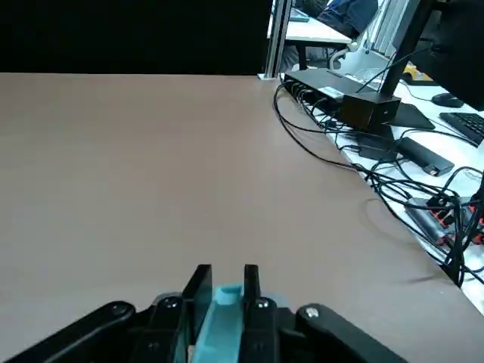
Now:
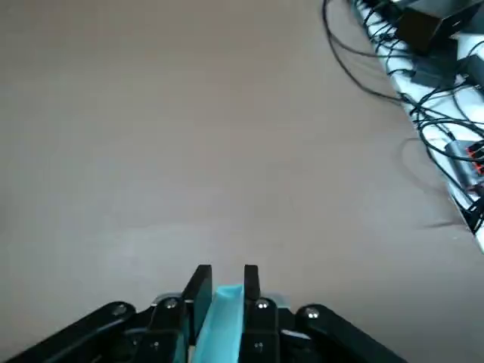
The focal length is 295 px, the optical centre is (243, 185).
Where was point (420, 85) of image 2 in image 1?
[368, 158]
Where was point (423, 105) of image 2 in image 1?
[375, 172]
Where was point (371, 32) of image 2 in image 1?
[318, 120]
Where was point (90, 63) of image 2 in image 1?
[41, 129]
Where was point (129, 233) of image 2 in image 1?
[47, 301]
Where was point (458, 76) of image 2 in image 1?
[398, 153]
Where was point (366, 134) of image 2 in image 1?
[328, 195]
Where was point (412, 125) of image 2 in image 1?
[370, 189]
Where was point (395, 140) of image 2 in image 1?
[357, 200]
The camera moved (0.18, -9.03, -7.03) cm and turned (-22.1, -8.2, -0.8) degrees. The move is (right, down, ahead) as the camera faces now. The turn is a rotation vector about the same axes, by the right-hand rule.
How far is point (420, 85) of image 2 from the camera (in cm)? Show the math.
Match in image 1: (368, 158)
Lens distortion: small
Without the rotation = (368, 158) rotated by (22.1, 8.2, 0.8) degrees = (443, 27)
Parallax in y = 27 - 85 = -58 px
Pixels from centre = 27 - 185 = -158 px
Depth = (focal length × move down - pixels from centre × move ahead) / parallax = (295 × (-9.03) - (-158) × (-7.03)) / (-58) = (-2663.85 - 1110.74) / (-58) = -3774.59 / (-58) = 65.1 cm
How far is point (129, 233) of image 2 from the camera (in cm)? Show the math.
Match in image 1: (47, 301)
Lens distortion: small
Without the rotation = (47, 301) rotated by (22.1, 8.2, 0.8) degrees = (113, 176)
Parallax in y = 176 - 233 = -57 px
Pixels from centre = 176 - 185 = -9 px
Depth = (focal length × move down - pixels from centre × move ahead) / parallax = (295 × (-9.03) - (-9) × (-7.03)) / (-57) = (-2663.85 - 63.27) / (-57) = -2727.12 / (-57) = 47.8 cm
